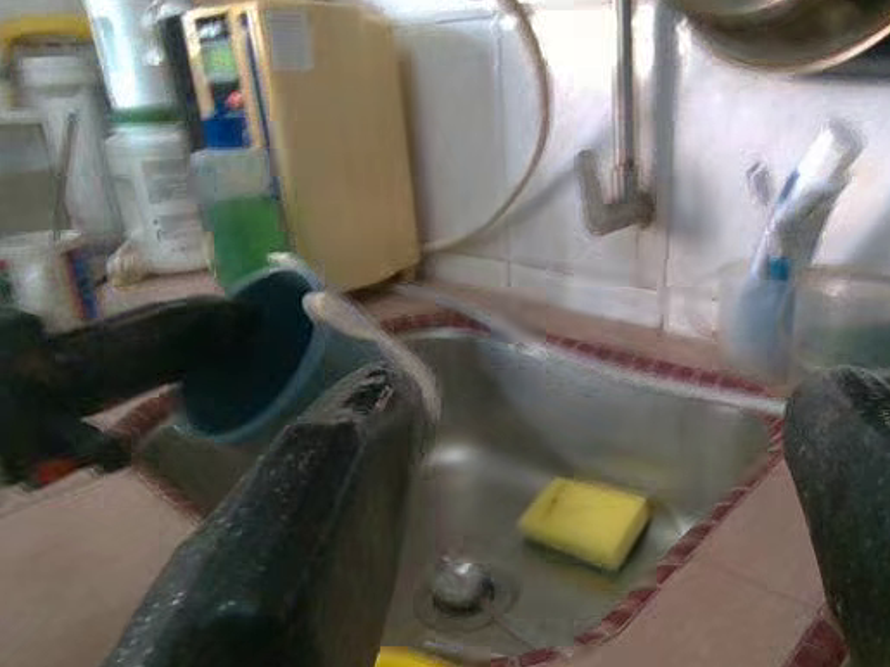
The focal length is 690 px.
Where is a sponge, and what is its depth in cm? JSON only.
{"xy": [584, 522], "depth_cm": 58.9}
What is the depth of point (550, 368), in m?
0.624
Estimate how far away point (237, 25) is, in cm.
62.1
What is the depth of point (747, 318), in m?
0.510
